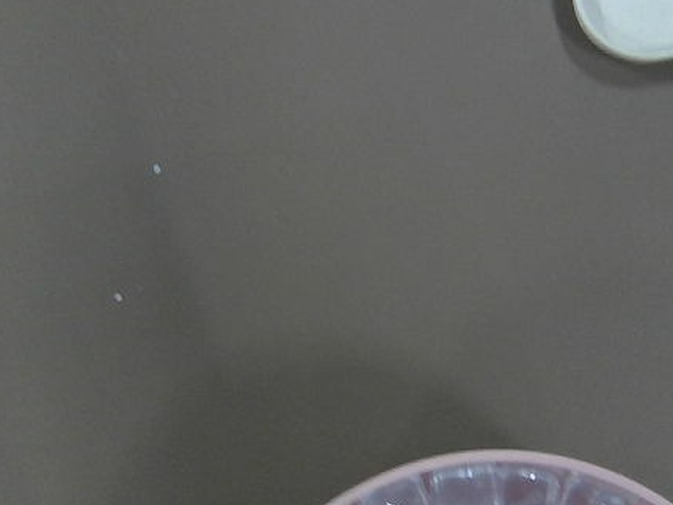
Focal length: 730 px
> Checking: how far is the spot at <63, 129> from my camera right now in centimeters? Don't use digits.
thirty-six centimetres
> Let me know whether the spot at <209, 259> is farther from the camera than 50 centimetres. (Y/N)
N
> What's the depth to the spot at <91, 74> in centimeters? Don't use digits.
thirty-six centimetres
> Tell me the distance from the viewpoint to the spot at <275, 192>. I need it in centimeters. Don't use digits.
thirty-five centimetres
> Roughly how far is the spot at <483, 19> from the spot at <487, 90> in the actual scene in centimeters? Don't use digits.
three centimetres
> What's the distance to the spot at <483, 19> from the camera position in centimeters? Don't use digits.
thirty-five centimetres
